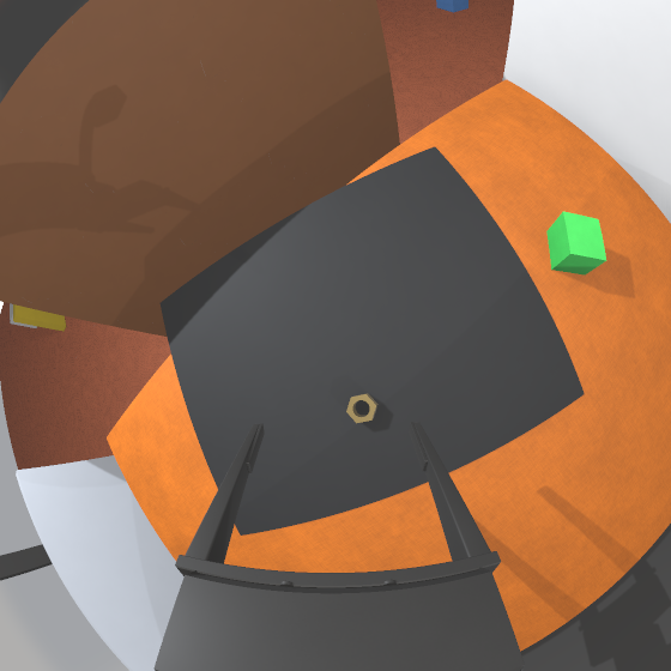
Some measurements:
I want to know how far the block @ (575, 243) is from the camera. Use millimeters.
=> The depth is 207 mm.
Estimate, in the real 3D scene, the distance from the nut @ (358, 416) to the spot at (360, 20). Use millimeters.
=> I'd say 694 mm.
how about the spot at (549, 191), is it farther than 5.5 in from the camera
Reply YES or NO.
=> YES
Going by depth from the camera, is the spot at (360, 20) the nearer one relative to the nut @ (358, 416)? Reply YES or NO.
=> NO
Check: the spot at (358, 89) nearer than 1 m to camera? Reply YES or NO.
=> YES
